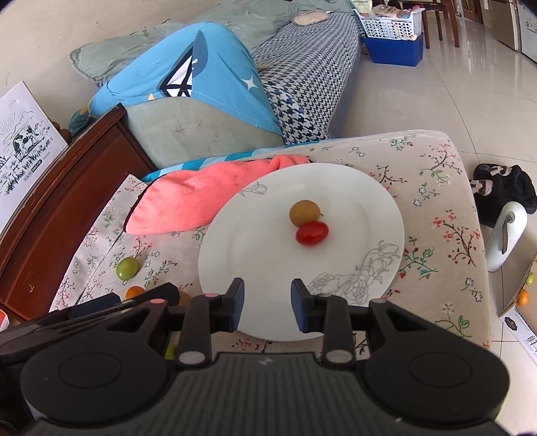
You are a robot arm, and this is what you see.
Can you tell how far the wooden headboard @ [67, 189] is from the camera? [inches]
14.3in.
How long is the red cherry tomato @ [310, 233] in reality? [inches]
1.2in.
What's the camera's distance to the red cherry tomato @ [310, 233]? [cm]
22.6cm.
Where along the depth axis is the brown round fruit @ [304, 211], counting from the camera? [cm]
23.9cm.
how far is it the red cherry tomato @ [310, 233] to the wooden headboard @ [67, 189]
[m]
0.445m.
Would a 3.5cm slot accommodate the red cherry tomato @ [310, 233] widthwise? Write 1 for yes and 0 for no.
1
